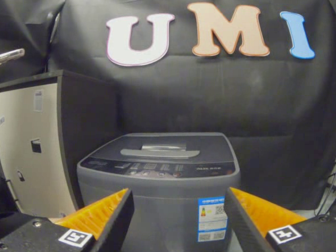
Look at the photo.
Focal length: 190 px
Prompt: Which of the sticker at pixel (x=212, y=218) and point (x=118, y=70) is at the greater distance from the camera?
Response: point (x=118, y=70)

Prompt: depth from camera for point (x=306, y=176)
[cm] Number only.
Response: 63.8

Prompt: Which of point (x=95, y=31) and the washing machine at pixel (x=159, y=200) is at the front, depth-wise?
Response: washing machine at pixel (x=159, y=200)

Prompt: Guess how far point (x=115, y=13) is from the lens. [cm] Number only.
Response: 64.1

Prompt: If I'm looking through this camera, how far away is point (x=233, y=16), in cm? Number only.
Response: 60.3

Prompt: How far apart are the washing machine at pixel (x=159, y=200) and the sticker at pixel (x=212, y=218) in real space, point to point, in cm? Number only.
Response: 10.2

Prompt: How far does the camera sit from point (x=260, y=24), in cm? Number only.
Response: 59.7

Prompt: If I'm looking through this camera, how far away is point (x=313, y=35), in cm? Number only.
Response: 57.3

